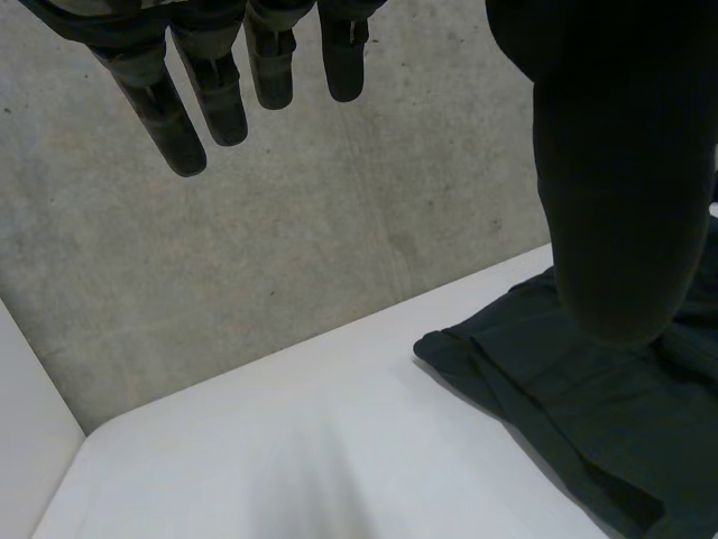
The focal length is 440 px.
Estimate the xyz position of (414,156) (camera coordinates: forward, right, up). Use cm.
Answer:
(74.3, 9.2, 19.7)

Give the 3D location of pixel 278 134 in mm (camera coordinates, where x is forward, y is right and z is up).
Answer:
(677, -125, 214)

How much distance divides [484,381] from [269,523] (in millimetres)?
262

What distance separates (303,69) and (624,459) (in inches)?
24.78

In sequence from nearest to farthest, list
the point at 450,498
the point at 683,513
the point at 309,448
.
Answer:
the point at 683,513
the point at 450,498
the point at 309,448

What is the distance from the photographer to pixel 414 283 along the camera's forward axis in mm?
800

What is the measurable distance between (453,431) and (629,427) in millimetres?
160

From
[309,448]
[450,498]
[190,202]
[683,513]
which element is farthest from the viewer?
[190,202]

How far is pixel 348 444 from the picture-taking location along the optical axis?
1.579ft

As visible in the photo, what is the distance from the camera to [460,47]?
71.8 cm

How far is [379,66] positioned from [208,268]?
419 mm

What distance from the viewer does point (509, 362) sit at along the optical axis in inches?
18.99

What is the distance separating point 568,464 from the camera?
362mm

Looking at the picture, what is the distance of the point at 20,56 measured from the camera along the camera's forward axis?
57.2 cm

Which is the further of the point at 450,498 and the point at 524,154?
the point at 524,154

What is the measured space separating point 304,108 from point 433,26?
0.811ft

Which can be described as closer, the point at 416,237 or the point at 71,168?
the point at 71,168

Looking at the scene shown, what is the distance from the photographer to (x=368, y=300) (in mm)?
785

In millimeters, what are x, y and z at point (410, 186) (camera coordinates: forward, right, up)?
(754, 85, 147)

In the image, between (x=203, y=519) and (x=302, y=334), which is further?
(x=302, y=334)

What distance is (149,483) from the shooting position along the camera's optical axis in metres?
0.513

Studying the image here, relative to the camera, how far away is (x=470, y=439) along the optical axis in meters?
0.437

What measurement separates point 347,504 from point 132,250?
48.8 cm
